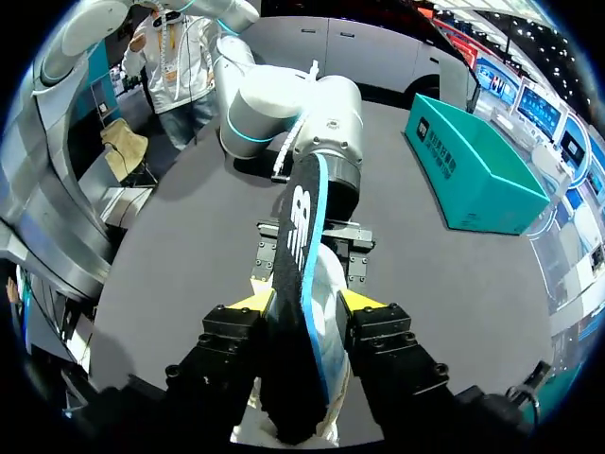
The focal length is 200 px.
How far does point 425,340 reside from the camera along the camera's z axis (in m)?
0.19

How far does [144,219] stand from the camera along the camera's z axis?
299mm

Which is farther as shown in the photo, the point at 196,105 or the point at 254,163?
the point at 196,105

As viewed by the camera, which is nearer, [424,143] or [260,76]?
[260,76]

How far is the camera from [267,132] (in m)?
0.29

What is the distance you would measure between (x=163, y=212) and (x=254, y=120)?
0.796 ft

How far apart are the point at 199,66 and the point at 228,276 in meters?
1.13

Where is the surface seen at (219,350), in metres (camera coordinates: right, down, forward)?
(-0.036, 0.055, 0.064)

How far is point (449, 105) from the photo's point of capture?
1.363 feet

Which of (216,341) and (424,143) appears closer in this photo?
(216,341)

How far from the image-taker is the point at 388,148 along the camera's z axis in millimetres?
465

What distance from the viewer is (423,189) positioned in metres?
0.37

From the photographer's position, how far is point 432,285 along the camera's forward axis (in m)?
0.24

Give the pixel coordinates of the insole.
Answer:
(294, 274)

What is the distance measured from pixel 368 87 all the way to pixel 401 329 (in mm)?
2633

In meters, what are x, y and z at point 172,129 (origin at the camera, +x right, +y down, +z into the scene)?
(-0.822, -0.545, 0.939)

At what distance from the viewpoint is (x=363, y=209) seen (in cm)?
33.0

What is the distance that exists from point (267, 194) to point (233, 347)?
11.67 inches
